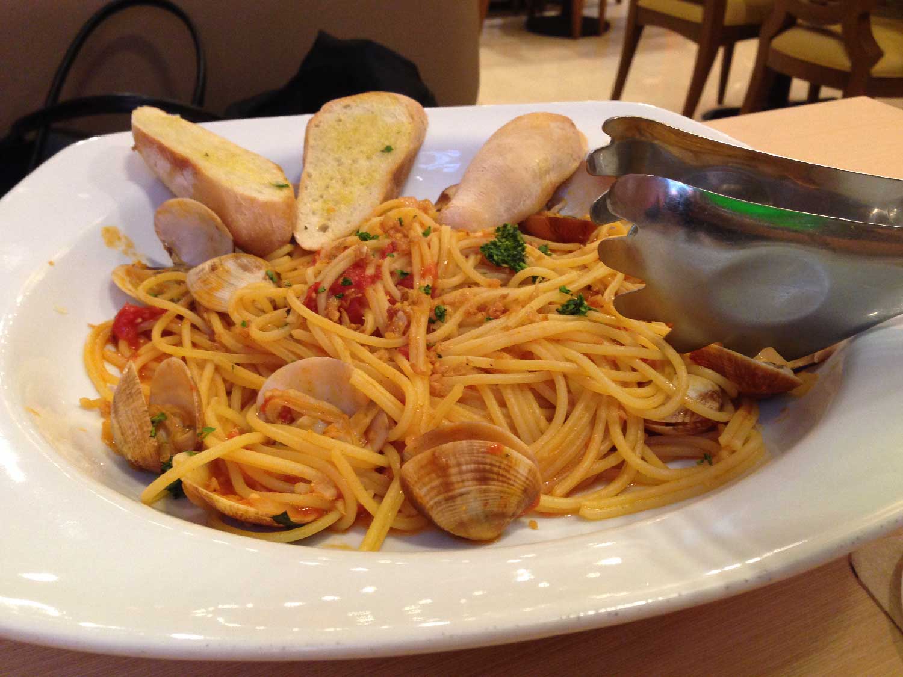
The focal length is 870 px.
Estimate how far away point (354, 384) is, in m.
0.27
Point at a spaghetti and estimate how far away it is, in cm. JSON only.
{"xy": [431, 377], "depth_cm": 28.0}
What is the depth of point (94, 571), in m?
0.20
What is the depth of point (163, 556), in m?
0.21
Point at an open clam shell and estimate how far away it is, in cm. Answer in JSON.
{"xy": [471, 479], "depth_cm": 23.1}
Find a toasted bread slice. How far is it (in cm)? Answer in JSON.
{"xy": [218, 178], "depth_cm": 33.2}
